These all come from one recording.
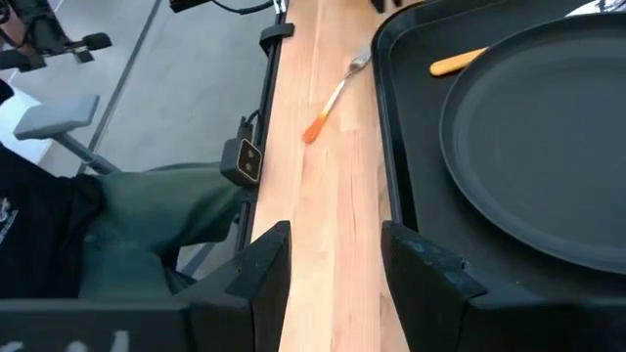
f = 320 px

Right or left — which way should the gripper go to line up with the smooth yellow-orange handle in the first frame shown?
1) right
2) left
1
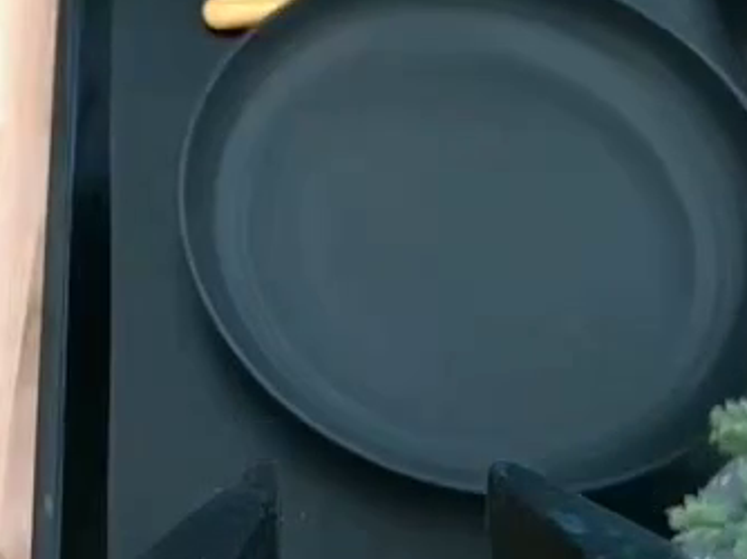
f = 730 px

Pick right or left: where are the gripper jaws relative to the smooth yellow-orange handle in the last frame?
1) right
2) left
1
